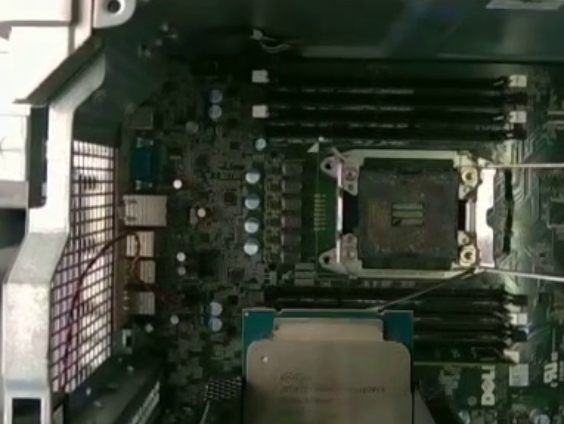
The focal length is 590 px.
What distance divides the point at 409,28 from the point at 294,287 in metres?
0.16

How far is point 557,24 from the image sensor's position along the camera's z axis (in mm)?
234

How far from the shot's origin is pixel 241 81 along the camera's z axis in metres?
0.34

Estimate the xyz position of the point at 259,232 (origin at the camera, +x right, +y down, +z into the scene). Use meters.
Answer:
(-0.013, 0.012, 0.348)

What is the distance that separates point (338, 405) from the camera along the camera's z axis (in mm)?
154

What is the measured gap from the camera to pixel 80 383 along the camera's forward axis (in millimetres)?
272

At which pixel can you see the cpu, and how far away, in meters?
[328,407], 0.154 meters

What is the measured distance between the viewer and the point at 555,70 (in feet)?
1.12

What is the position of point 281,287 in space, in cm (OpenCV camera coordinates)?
(0.0, 4.4, 34.8)

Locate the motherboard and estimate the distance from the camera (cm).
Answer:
[194, 179], 34.9 cm

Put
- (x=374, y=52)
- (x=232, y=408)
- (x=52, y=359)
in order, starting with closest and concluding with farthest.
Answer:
(x=232, y=408) < (x=52, y=359) < (x=374, y=52)

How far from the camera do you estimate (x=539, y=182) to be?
1.132 ft

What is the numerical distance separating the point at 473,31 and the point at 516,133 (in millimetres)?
95

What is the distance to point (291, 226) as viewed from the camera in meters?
0.34

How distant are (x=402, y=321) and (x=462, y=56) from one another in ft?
0.71

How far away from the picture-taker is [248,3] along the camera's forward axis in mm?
216

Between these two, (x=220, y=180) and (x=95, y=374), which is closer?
(x=95, y=374)

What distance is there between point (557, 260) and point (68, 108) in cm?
28.4

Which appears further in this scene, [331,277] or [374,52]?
[331,277]
